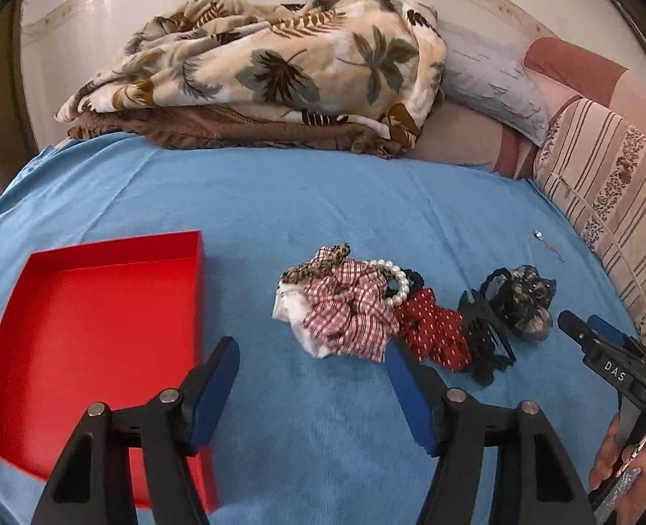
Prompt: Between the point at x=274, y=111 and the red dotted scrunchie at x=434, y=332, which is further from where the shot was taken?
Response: The point at x=274, y=111

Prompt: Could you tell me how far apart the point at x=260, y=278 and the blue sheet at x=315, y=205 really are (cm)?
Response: Roughly 13.7 centimeters

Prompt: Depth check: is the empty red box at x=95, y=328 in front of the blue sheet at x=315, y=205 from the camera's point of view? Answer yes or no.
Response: Yes

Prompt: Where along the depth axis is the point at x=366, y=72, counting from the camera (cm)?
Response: Roughly 38.2 centimeters

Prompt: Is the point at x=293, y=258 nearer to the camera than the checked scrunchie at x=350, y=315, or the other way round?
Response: The checked scrunchie at x=350, y=315

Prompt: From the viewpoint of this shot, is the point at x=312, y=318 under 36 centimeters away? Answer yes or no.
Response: Yes

